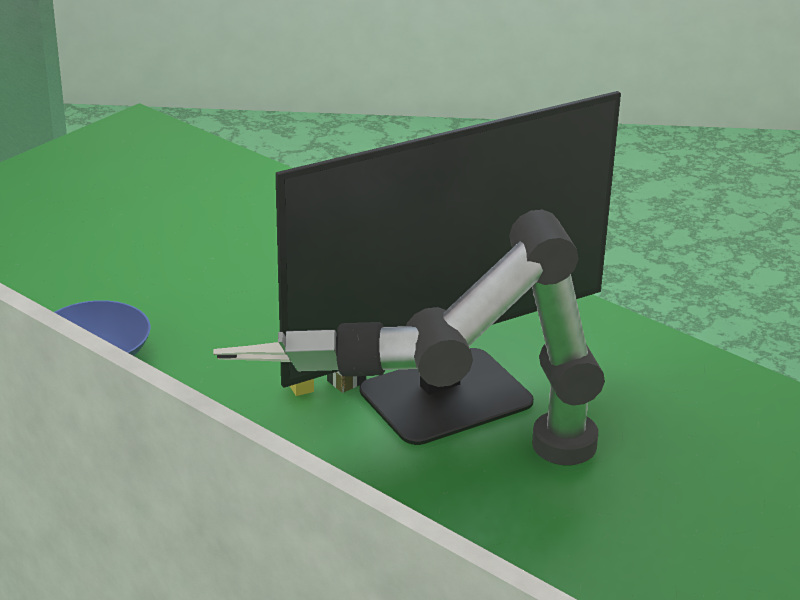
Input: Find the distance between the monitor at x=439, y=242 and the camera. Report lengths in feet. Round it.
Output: 7
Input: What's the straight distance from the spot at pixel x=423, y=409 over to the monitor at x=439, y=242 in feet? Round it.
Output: 1
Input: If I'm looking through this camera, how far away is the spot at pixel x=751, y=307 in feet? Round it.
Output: 13
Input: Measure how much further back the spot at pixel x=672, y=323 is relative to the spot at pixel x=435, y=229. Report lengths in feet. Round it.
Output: 6
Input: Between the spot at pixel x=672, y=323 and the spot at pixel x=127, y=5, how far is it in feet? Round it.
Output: 6
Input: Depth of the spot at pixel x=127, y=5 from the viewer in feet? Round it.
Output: 15
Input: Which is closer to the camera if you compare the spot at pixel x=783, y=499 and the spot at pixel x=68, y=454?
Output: spot at pixel x=68, y=454
